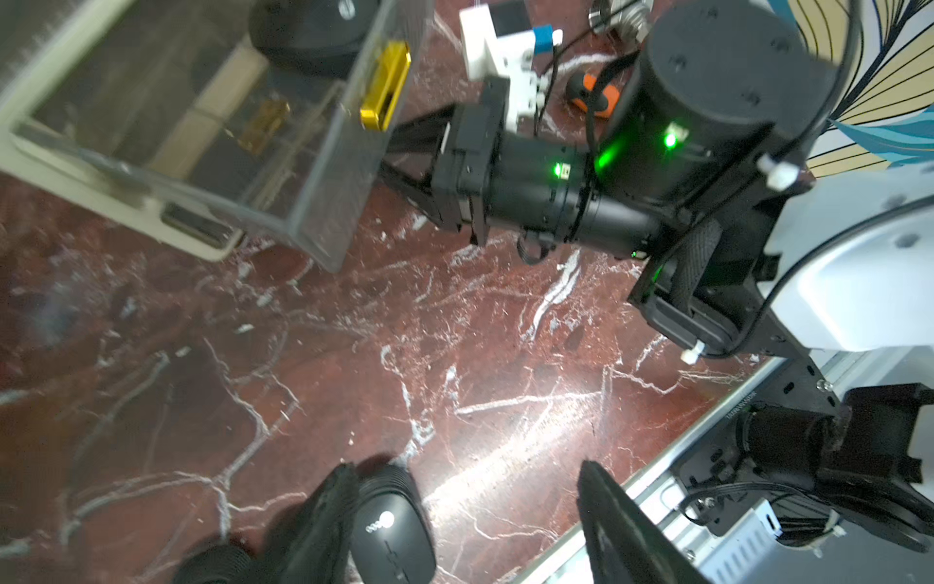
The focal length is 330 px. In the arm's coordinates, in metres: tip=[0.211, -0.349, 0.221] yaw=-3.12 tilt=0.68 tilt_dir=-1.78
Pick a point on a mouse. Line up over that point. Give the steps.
Mouse: pixel (390, 538)
Going straight down, the gripper lands at: (425, 395)
Gap right in the picture ~ -0.026 m
Gap up in the picture ~ -0.096 m
Picture right, in the arm's axes = (cos(yaw), sin(yaw)) = (cos(-3.12), sin(-3.12)) = (-1.000, -0.022)
Picture up, in the arm's axes = (-sin(yaw), cos(yaw)) = (0.022, -1.000)
Move = gap right * picture right + gap up * picture up = -0.026 * (-1.000, -0.022) + (-0.096) * (0.022, -1.000) = (0.024, 0.097) m
Target = tip + move = (0.211, -0.349) + (0.024, 0.097) = (0.235, -0.252) m
Length of the move = sqrt(0.024**2 + 0.097**2) = 0.100 m
Lined up before moving (within 0.02 m)? 0.100 >= 0.02, so no
